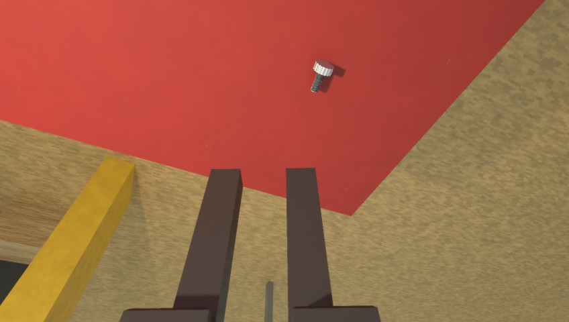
fingertip-to-bolt lateral offset:
Right by 6 cm.
sideways alignment to pixel column 32, row 76:
Left by 31 cm.
pixel column 33, row 34 offset from the gripper tips along pointing direction:
26 cm.
distance, fingertips to pixel column 65, row 44:
36 cm.
the bolt approach depth from the fingertips:
23 cm.
pixel column 33, row 34 side relative to gripper (left/right):
Left.
approach-axis distance from fingertips to pixel column 32, row 76:
26 cm.
